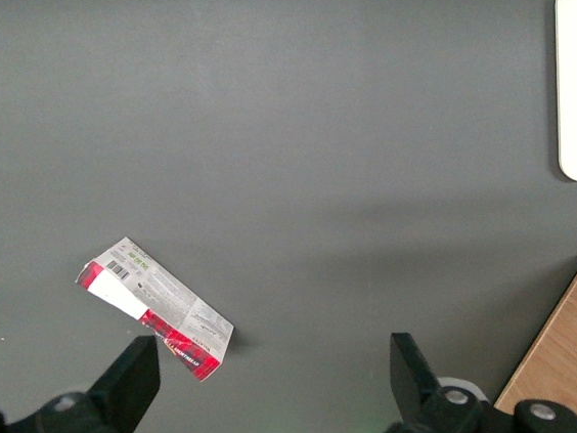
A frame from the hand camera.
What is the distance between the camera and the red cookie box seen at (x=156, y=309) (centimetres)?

About 52.3cm.

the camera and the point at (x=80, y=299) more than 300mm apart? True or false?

True.

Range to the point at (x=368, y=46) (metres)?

About 0.509m.

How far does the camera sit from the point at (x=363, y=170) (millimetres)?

About 551mm.

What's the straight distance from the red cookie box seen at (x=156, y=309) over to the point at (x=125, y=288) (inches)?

About 1.9in.

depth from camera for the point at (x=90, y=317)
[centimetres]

About 63.4cm.

